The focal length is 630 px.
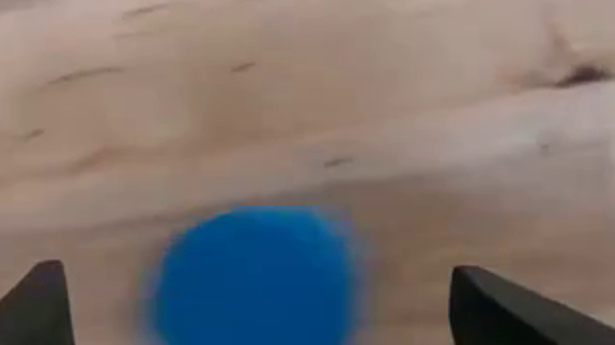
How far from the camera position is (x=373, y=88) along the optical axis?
6.23 inches

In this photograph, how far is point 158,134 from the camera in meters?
0.164

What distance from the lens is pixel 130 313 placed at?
16.3 cm

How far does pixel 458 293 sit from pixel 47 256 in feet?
0.374

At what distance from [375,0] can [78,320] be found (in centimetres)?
11.4

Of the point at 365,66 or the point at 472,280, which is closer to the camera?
the point at 472,280

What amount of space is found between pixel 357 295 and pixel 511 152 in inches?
2.00

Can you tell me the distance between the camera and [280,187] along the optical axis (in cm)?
16.0

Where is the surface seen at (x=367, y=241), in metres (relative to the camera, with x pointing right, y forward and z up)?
(0.015, 0.157, -0.017)

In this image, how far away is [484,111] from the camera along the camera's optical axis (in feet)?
0.509

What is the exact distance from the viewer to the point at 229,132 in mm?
162

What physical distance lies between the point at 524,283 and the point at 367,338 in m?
0.040

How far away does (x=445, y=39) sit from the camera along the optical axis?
6.17 inches

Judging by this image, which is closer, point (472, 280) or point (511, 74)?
point (472, 280)

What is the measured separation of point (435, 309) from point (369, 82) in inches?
2.28

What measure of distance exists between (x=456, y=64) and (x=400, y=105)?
1.7cm

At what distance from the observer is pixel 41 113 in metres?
0.168

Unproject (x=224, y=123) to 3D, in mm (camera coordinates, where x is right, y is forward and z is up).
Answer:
(-22, 162, 13)

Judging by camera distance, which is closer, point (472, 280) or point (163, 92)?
point (472, 280)

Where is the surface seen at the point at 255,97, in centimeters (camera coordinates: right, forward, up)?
(-1.4, 16.2, 1.9)

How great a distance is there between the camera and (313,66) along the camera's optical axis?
160mm
